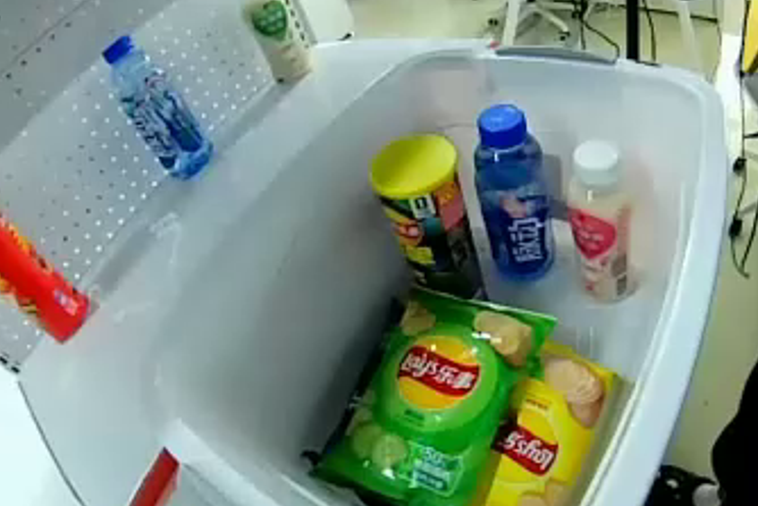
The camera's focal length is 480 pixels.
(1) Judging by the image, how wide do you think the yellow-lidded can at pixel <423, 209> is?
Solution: 5.8cm
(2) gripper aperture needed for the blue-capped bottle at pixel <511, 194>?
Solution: 6.3cm
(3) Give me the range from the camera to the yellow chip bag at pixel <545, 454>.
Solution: 35.5cm
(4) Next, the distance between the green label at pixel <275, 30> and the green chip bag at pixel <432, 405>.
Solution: 55.1cm
